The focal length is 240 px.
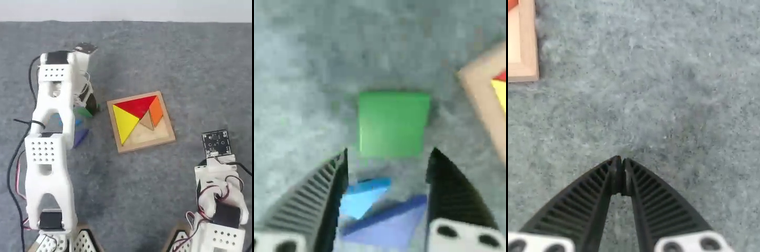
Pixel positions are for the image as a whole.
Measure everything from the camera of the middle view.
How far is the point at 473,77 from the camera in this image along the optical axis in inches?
4.61

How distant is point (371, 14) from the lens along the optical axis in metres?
0.107

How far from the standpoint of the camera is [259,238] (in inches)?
2.79

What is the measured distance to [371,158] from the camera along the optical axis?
0.138 metres

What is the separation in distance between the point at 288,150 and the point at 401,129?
6.7 centimetres

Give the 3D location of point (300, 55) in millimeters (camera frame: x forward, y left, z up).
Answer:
(115, 39, 35)

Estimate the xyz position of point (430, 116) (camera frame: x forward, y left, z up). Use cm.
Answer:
(13.0, -2.7, 0.5)

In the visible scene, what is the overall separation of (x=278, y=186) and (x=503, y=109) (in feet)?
0.449

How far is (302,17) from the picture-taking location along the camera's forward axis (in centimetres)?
10.8

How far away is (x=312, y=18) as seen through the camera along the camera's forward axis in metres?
0.109

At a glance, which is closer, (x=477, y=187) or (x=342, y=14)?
(x=342, y=14)

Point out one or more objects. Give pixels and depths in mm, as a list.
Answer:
- light blue triangle (363, 197): 143 mm
- green square (393, 123): 125 mm

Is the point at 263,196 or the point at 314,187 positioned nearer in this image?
the point at 314,187

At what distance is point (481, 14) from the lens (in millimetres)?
109

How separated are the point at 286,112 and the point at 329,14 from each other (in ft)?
0.180

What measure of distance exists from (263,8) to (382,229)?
5.56 inches

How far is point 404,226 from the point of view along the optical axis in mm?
155
